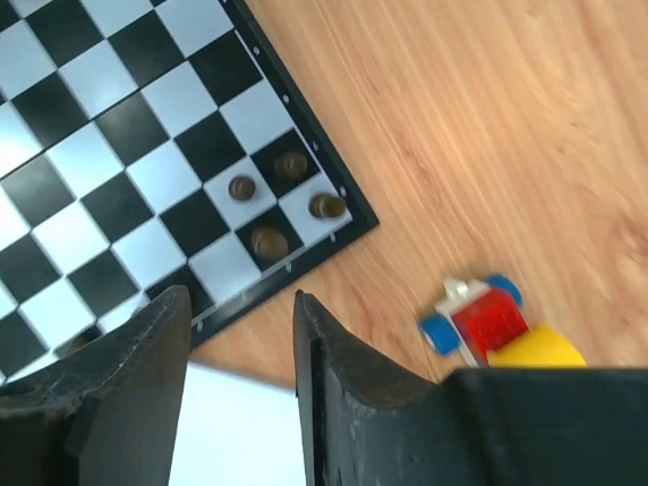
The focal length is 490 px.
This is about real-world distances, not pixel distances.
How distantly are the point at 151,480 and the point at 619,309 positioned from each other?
36.2 centimetres

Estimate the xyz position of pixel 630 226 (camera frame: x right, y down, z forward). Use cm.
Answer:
(20.8, -1.2, 36.2)

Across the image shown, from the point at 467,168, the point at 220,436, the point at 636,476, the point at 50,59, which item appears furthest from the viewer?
the point at 467,168

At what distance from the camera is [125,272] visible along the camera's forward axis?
0.879 feet

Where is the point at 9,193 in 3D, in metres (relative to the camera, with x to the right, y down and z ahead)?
(-0.174, -0.028, 0.248)

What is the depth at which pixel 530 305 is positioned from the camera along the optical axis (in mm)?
350

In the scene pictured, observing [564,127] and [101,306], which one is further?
[564,127]

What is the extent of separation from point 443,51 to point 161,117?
18.0 centimetres

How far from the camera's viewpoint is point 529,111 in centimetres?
33.4

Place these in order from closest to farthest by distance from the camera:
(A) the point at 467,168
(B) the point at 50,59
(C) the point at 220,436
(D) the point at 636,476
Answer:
1. (D) the point at 636,476
2. (B) the point at 50,59
3. (C) the point at 220,436
4. (A) the point at 467,168

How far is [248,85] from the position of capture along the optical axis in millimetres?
274

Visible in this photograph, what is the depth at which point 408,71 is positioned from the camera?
0.31 meters

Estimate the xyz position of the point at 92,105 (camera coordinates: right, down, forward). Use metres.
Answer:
(-0.128, -0.076, 0.254)

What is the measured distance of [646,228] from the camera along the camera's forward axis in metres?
0.36

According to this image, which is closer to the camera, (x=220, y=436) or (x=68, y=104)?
(x=68, y=104)

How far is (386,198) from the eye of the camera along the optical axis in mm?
318

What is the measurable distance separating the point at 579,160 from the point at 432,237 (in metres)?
0.11

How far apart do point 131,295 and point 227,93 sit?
0.13m

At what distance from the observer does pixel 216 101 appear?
10.66 inches

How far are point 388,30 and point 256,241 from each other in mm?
156

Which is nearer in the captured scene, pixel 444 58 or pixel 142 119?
pixel 142 119

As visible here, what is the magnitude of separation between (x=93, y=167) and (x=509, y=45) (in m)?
0.27

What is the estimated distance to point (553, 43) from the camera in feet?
1.09
